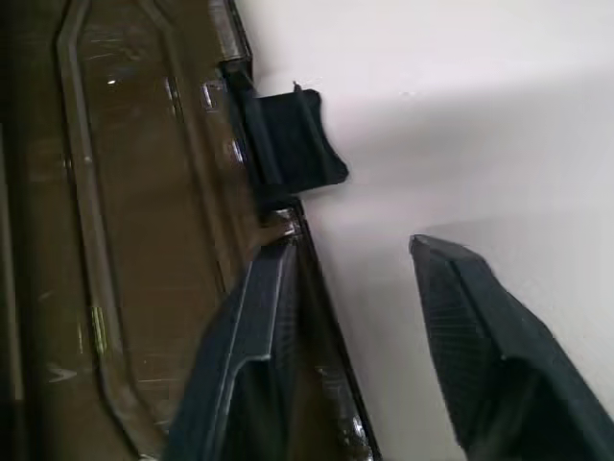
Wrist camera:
<question>how far apart the latch at pixel x=293, y=135 and pixel x=478, y=299
(Unit: millimeters) Format: JSON</question>
<answer>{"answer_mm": 71}</answer>
